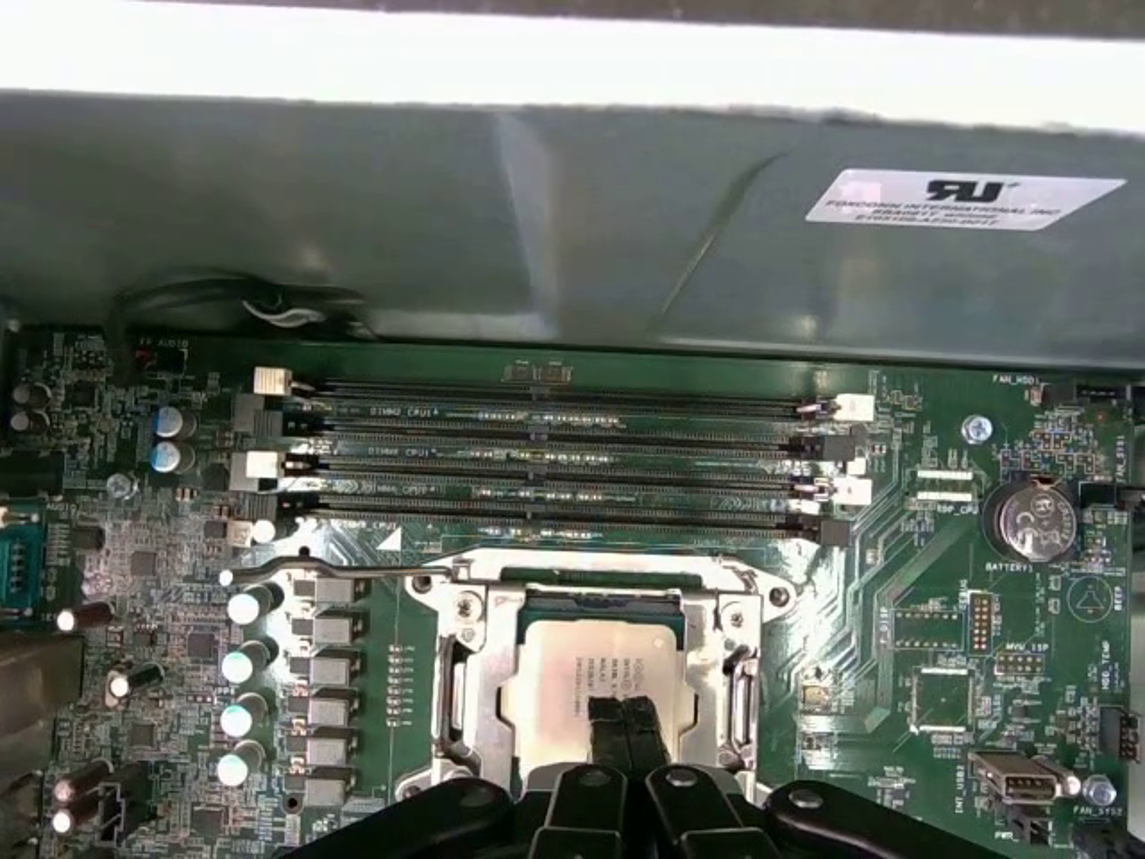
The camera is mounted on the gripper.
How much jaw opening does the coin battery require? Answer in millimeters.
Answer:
23 millimetres
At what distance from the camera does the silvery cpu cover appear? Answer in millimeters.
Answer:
181 millimetres
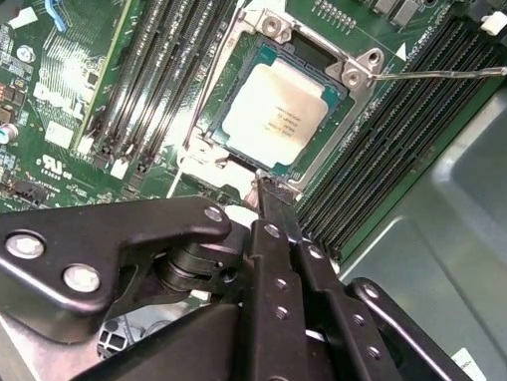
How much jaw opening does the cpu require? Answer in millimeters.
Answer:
43 millimetres
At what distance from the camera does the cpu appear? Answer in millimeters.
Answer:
195 millimetres
